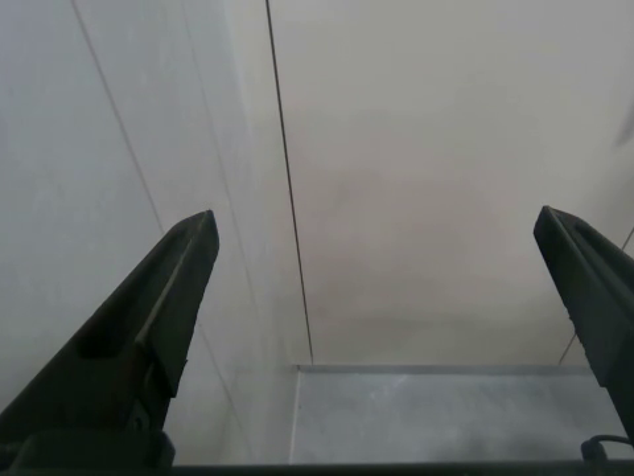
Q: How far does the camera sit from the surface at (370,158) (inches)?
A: 16.4 inches from the camera.
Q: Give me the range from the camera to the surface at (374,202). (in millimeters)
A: The camera is 454 millimeters from the surface at (374,202).
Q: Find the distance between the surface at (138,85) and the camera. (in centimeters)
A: 20.9 centimeters.
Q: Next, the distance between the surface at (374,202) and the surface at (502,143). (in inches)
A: approx 5.5 inches
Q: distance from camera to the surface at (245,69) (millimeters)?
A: Around 362 millimeters.
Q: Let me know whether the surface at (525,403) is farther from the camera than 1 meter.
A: No
